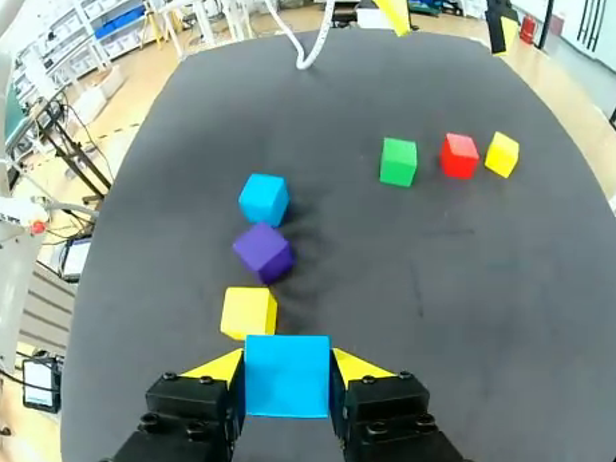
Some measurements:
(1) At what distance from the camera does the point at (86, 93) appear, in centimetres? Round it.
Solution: 194 centimetres
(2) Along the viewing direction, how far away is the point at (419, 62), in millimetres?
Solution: 385 millimetres
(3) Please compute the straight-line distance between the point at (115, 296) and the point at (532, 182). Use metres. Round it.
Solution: 0.45 metres
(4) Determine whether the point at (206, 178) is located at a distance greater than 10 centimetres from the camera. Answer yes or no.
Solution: yes
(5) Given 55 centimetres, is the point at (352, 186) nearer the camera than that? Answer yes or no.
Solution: yes
